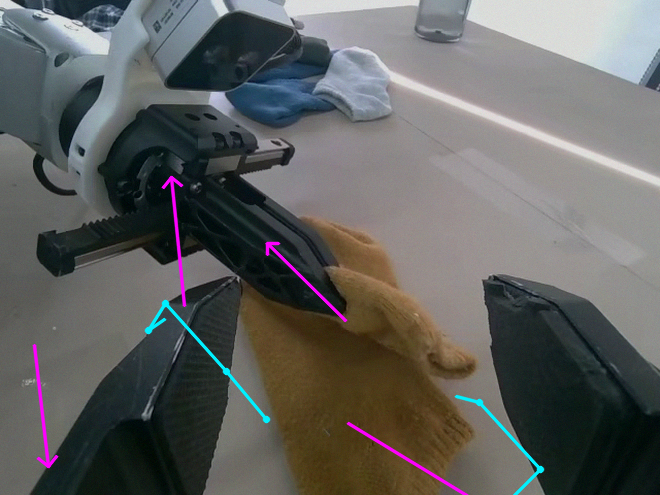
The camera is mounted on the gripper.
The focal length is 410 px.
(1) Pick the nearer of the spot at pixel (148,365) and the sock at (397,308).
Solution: The spot at pixel (148,365).
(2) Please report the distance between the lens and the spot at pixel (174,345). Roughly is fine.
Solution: 7 centimetres.
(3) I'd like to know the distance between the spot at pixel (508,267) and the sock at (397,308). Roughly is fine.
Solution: 17 centimetres.
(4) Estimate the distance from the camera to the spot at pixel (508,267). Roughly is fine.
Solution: 28 centimetres.
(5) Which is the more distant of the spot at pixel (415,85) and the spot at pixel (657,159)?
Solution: The spot at pixel (415,85).
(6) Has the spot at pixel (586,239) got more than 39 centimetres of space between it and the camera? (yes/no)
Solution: No.
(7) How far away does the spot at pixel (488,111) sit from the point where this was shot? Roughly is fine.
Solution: 46 centimetres.
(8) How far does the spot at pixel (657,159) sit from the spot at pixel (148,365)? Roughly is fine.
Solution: 51 centimetres.
